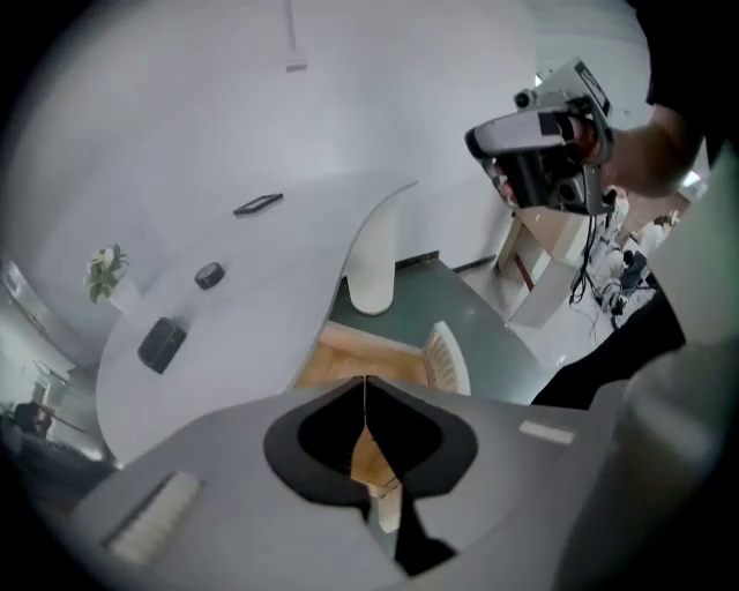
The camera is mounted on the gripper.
- white table leg (x, y): (370, 260)
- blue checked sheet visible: no
